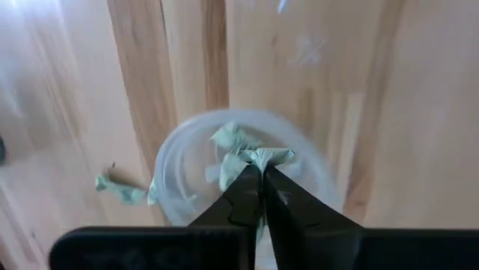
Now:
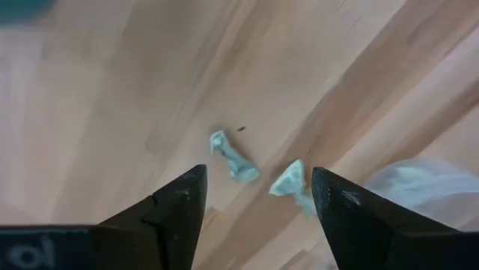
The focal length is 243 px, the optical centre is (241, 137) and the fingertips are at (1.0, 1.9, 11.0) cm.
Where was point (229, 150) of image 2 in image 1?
[108, 184]
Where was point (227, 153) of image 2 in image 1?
[108, 186]
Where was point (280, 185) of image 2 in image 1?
[149, 195]
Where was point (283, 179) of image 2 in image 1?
[150, 189]
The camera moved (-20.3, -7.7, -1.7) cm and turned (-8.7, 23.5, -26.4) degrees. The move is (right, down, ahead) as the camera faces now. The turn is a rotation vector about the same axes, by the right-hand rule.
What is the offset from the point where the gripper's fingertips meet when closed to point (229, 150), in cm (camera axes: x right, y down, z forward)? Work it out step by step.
Match in image 1: (108, 184)
Lens distortion: small
Without the rotation = (108, 184) rotated by (8.7, -23.5, 26.4) degrees = (-71, 38)
Shift in x = -71 - 229 = -300 px
Pixels from centre = -71 - 241 = -312 px
Depth = (focal length × move right - pixels from centre × move ahead) / shift = (243 × (-20.3) - (-312) × (-1.7)) / (-300) = (-4932.9 - 530.4) / (-300) = -5463.3 / (-300) = 18.2 cm
Right of the camera = (x - centre x) × depth / focal length = (229 - 241) × 18.2 / 243 = -0.9 cm
Down from the camera = (y - centre y) × depth / focal length = (150 - 137) × 18.2 / 243 = 1.0 cm
Offset = (right, down, depth) - fingertips = (-0.9, 1.0, 18.2) - (1.0, 1.9, 11.0) = (-1.9, -0.9, 7.2) cm
Between the fingers? no
